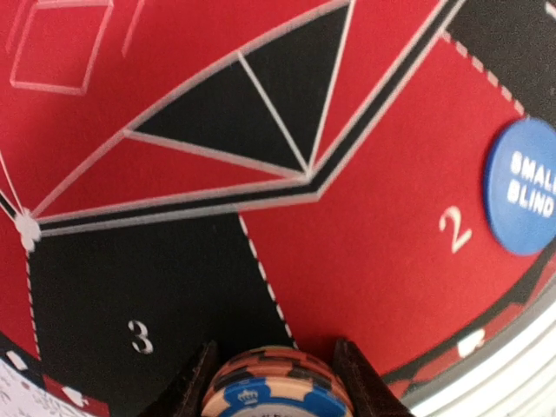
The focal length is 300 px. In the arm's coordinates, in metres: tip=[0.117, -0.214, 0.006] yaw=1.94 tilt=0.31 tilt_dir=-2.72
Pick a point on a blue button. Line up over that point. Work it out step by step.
Blue button: pixel (519, 174)
Spot straight below the gripper: (277, 354)
Error right in the image ≈ 0.083 m
Error up in the image ≈ 0.063 m
Image right, in the arm's axes = (cos(yaw), sin(yaw)) = (cos(1.94), sin(1.94)) = (-0.361, 0.933)
Image up, in the arm's axes = (-sin(yaw), cos(yaw)) = (-0.933, -0.361)
Move = error right · image right + error up · image up = 0.083 · (-0.361, 0.933) + 0.063 · (-0.933, -0.361) = (-0.089, 0.055) m
New position = tip + move = (0.117, -0.214) + (-0.089, 0.055) = (0.028, -0.159) m
Distance to move = √((-0.089)² + 0.055²) = 0.105 m
Lined up to begin with (within 0.02 m)? 0.105 ≥ 0.02, so no
